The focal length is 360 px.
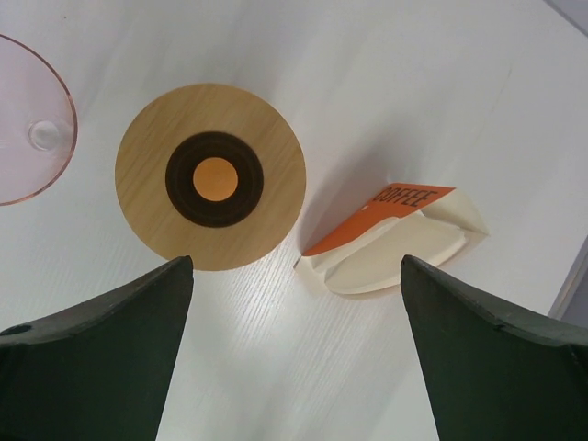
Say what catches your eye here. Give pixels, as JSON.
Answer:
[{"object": "flat wooden ring", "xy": [211, 177]}]

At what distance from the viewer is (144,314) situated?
10.3 centimetres

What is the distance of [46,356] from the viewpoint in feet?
0.209

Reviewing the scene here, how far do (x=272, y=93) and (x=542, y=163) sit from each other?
0.351 metres

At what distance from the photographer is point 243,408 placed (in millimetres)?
404

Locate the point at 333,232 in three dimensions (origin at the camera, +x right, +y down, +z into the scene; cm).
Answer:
(3.8, 1.1, 38.5)

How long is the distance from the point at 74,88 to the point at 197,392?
330 millimetres

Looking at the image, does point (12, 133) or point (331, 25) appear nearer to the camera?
point (12, 133)

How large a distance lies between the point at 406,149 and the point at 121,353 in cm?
37.7

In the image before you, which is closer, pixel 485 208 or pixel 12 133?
pixel 12 133

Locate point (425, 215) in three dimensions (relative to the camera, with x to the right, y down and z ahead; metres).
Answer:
(0.119, -0.007, 0.334)

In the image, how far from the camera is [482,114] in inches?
16.65

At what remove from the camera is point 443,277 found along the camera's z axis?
0.114 m

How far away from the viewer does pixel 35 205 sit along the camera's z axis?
0.331 m

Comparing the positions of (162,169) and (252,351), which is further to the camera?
(252,351)

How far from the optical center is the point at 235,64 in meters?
0.354

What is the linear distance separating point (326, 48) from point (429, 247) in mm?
228

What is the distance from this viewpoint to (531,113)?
438mm
